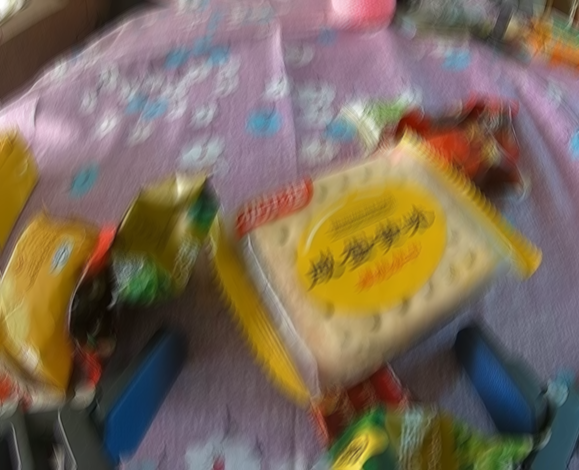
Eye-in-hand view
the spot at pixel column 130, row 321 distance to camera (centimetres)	12.1
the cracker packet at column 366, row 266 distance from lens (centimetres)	9.3
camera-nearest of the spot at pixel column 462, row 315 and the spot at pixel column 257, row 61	spot at pixel column 462, row 315
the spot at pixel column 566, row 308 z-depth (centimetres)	10.2
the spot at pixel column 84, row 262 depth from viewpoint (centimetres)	11.2
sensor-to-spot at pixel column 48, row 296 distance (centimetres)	10.1
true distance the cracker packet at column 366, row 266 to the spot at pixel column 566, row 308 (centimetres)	10.6
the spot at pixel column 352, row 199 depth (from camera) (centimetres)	10.8
